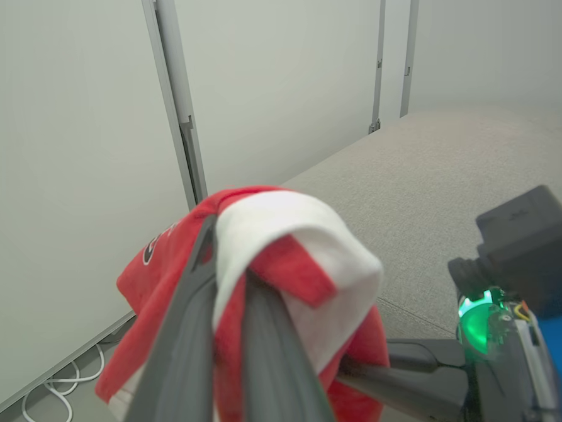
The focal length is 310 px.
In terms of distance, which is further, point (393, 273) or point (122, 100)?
point (122, 100)

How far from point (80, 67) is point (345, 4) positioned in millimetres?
938

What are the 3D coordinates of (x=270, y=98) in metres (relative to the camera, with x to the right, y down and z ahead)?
(-0.033, -0.347, 0.935)

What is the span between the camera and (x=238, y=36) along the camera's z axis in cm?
77.7

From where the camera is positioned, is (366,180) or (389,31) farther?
(389,31)

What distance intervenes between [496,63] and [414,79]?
29.3 centimetres

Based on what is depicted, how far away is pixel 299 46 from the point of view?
0.966 meters

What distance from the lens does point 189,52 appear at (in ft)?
2.238

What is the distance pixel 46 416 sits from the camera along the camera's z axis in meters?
0.600

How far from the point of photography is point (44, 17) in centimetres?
44.4

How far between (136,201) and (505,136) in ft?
2.909

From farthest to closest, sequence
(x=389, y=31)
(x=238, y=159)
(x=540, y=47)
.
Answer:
(x=389, y=31) → (x=540, y=47) → (x=238, y=159)

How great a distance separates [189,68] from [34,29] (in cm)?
32.3

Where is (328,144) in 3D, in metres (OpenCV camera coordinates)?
(0.190, -0.272, 1.274)

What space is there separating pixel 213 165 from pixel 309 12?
1.897 feet

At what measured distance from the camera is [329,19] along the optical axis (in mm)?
1035

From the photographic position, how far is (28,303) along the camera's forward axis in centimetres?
54.3

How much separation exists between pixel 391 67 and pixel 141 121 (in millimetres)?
1175

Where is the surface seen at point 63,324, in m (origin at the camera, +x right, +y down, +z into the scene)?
(-0.476, 0.251, 0.614)

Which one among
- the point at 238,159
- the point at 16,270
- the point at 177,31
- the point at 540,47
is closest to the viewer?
the point at 16,270

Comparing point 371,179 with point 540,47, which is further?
point 540,47

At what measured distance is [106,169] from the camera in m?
0.603

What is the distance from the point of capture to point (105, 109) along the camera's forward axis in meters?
0.567
